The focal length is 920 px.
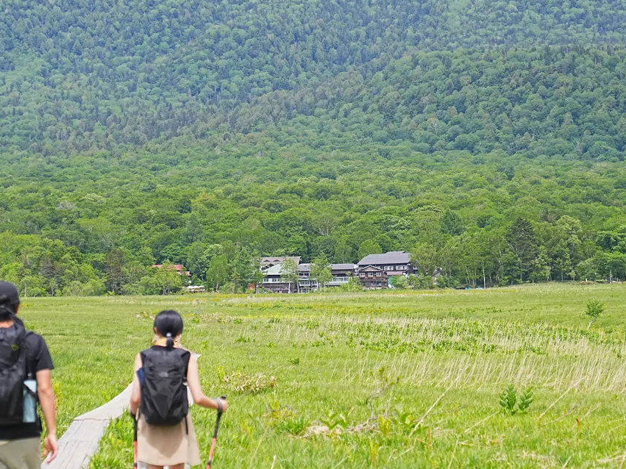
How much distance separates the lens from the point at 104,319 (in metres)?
54.9

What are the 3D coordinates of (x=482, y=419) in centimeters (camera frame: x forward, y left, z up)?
(1606, -290, -317)

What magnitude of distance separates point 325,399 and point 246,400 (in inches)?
64.9

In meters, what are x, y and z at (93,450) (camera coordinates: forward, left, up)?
(12.44, 2.95, -2.90)

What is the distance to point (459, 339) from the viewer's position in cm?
3849

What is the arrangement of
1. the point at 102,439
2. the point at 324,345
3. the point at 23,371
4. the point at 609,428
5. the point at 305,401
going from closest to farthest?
the point at 23,371
the point at 102,439
the point at 609,428
the point at 305,401
the point at 324,345

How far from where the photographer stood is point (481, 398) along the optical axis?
1993cm

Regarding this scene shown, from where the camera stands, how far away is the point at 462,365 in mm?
25410

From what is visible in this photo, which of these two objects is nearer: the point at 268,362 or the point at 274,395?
the point at 274,395

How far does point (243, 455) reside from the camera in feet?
40.6

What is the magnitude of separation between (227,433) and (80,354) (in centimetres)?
1739

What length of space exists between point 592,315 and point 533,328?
26.0 feet

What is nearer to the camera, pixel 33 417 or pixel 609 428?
pixel 33 417

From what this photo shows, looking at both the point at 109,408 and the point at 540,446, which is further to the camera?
the point at 109,408

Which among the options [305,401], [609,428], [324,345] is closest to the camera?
[609,428]

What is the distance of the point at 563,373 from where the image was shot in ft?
80.1

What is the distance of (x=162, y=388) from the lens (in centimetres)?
800

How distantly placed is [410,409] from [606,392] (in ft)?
20.3

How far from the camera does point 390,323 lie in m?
49.6

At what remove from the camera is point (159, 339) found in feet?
27.5

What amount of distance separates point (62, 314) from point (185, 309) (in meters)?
12.0

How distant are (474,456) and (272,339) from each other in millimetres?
27062

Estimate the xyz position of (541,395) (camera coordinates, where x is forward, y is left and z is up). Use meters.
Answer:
(20.45, -4.95, -3.52)
